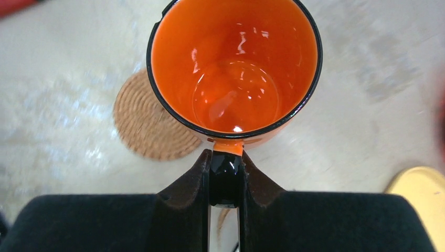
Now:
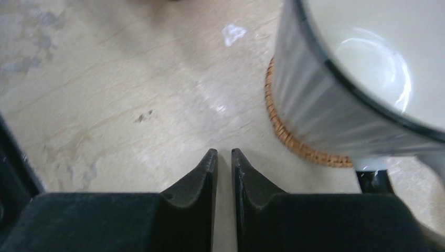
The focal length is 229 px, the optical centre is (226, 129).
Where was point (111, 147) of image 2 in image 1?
out of view
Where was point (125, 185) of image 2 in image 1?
out of view
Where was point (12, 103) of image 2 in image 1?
hidden
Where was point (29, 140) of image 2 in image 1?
out of view
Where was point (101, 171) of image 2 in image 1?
out of view
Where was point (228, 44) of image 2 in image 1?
hidden
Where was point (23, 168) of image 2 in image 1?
out of view
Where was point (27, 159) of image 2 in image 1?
out of view
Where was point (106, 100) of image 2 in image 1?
hidden
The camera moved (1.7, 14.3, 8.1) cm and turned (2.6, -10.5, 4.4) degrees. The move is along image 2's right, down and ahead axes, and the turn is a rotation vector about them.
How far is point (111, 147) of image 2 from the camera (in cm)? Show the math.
Same point in image 1: out of view, so can't triangulate
Estimated depth: about 16.5 cm
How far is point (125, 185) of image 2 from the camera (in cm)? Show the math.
Same point in image 1: out of view, so can't triangulate
Estimated depth: about 15.9 cm
